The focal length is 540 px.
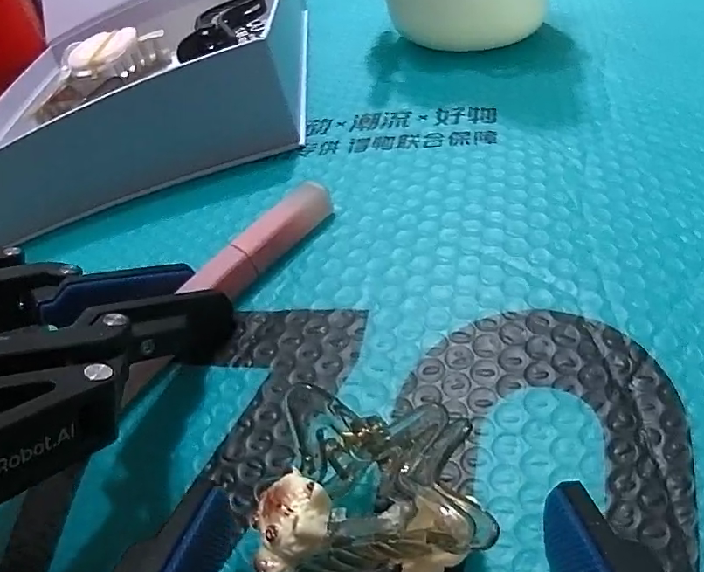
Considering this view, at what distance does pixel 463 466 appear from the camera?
0.415ft

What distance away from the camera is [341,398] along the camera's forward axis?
0.15 m

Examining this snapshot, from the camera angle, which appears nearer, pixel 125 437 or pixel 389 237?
pixel 125 437

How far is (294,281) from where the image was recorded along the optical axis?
185 millimetres

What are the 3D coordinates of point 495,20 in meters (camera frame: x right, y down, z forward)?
(0.074, -0.144, 0.257)

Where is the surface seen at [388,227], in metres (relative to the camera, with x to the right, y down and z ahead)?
(0.013, -0.021, 0.192)

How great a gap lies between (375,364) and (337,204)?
78 millimetres

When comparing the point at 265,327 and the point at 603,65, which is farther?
the point at 603,65

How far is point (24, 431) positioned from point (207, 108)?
17.3cm

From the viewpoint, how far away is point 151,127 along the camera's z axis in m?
0.23

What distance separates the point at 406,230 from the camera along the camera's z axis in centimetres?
18.9

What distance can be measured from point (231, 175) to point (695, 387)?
208 millimetres

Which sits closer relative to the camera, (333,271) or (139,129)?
(333,271)

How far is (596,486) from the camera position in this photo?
0.11 metres

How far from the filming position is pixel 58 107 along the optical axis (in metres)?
0.34

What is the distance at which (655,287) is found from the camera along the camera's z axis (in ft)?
0.49

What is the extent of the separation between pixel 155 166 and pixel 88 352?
5.72 inches

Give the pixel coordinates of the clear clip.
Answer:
(382, 507)
